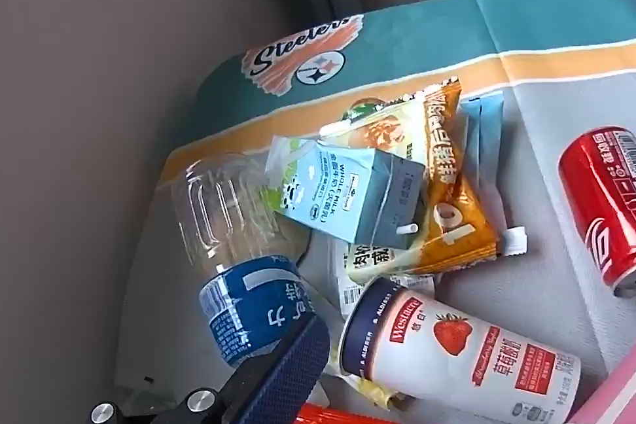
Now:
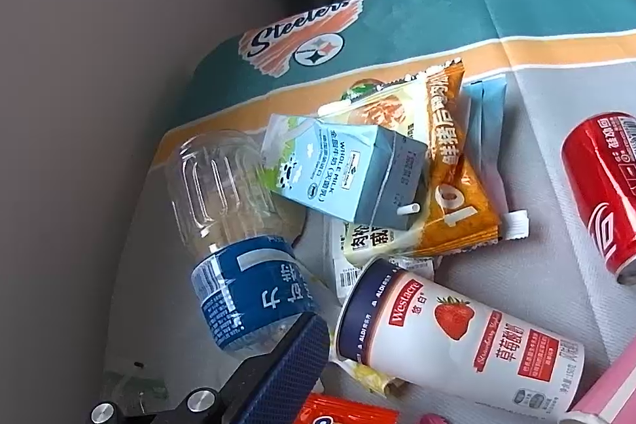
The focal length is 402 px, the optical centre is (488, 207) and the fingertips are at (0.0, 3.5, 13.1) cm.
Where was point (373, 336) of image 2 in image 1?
[375, 352]
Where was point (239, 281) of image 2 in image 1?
[246, 300]
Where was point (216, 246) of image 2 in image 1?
[223, 267]
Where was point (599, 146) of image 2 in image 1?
[594, 161]
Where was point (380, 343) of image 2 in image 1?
[382, 358]
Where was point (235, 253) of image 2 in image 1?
[241, 273]
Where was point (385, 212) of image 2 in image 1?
[384, 233]
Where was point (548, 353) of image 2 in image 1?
[545, 367]
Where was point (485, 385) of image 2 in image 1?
[483, 398]
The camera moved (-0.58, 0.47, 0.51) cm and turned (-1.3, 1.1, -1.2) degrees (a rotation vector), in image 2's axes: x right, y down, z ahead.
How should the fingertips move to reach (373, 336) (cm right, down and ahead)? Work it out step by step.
In image 1: (375, 352)
Lens distortion: too large to triangulate
Depth ≈ 16.4 cm
Right of the camera ≈ -5.0 cm
Down from the camera ≈ 5.6 cm
From the fingertips = (right, down, depth) − fingertips = (-5.0, 5.6, 16.4) − (0.0, 3.5, 13.1) = (-5.0, 2.1, 3.3) cm
Between the fingers? no
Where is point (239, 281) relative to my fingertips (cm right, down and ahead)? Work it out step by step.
In image 1: (246, 300)
Lens distortion: too large to triangulate
Depth ≈ 17.1 cm
Right of the camera ≈ -12.4 cm
Down from the camera ≈ 3.7 cm
From the fingertips = (right, down, depth) − fingertips = (-12.4, 3.7, 17.1) − (0.0, 3.5, 13.1) = (-12.4, 0.2, 4.0) cm
Between the fingers? no
